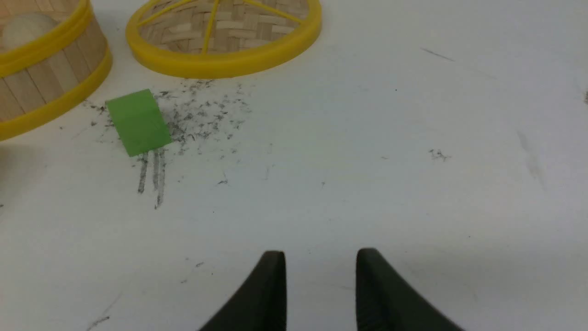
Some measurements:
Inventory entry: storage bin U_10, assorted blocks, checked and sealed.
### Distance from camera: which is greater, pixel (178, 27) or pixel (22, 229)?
pixel (178, 27)

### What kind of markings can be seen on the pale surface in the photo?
The pale surface bears dark scuffs and scratches.

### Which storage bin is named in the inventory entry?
The inventory entry names storage bin U_10.

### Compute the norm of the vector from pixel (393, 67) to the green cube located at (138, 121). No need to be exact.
about 239 mm

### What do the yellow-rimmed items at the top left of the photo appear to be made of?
They appear to be made of woven bamboo or a similar plant material.

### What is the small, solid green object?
It is a green cube or block.

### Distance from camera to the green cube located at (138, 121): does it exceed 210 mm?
yes

